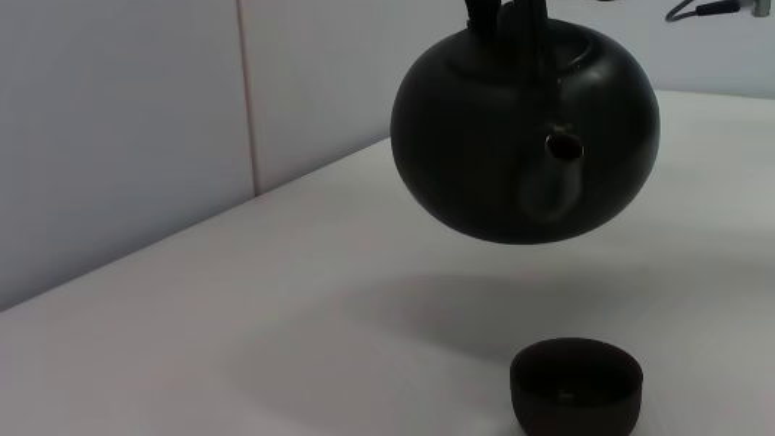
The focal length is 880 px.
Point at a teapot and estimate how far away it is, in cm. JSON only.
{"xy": [525, 128], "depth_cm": 34.3}
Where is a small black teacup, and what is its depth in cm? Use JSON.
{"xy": [575, 387], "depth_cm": 36.1}
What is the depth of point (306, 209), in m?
0.60
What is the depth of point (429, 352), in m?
0.41
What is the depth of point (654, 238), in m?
0.53
